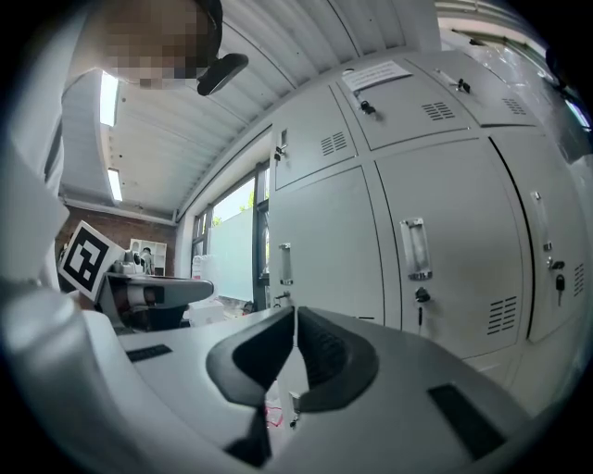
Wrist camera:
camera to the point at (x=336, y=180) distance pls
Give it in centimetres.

Its depth is about 31.0 cm.

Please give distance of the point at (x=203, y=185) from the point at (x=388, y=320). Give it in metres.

Best guess: 3.031 m.

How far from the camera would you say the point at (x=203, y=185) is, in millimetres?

Approximately 2240 mm.

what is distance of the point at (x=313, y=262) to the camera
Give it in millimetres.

313 mm.

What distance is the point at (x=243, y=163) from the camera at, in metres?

Looks like 1.768 m.

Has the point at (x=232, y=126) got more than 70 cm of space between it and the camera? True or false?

true

